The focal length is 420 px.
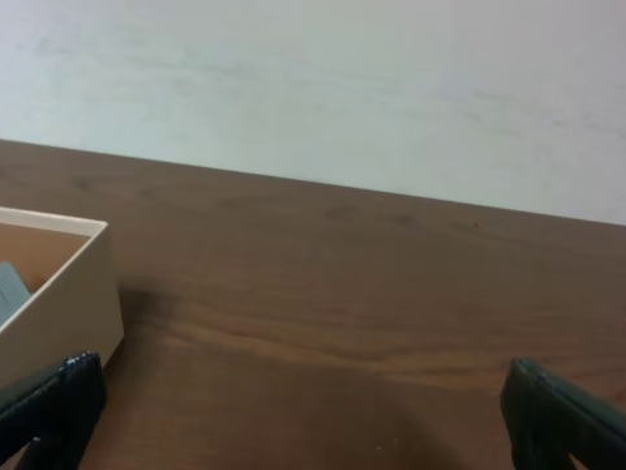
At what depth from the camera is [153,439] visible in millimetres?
258

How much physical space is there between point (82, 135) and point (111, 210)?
0.197 metres

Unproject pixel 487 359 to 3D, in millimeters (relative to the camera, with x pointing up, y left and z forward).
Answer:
(-103, -143, 354)

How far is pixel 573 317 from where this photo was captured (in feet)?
1.364

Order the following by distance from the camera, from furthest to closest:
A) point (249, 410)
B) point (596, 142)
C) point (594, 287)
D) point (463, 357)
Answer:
point (596, 142) > point (594, 287) > point (463, 357) > point (249, 410)

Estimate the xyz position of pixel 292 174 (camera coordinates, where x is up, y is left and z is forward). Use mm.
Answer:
(87, 29, 607)

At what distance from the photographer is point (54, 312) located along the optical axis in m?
0.225

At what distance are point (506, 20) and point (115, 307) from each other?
519 millimetres

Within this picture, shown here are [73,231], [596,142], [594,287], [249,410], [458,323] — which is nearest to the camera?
[73,231]

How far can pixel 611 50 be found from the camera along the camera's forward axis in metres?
0.511

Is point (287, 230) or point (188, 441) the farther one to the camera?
point (287, 230)

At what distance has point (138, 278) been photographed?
1.267 feet

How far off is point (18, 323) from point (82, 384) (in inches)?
5.73

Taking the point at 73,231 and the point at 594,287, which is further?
the point at 594,287

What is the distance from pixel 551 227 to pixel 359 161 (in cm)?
27.5

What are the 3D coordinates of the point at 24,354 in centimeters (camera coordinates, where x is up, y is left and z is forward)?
(-6.0, 14.4, 20.5)

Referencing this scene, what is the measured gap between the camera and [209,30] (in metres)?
0.520

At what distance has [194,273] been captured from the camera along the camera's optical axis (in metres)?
0.404

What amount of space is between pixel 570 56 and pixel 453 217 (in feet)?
0.770

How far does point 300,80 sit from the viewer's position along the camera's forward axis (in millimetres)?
541

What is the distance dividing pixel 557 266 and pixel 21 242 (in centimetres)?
52.5

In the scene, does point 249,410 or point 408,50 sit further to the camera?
point 408,50

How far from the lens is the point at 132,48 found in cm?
53.8
